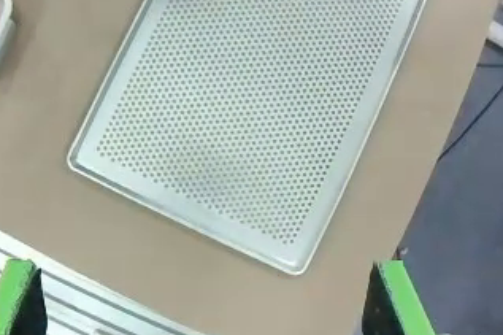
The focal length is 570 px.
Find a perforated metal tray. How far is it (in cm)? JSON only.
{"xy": [249, 72], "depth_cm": 66.9}
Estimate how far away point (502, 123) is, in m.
1.550
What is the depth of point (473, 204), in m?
1.539
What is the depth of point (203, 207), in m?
0.661
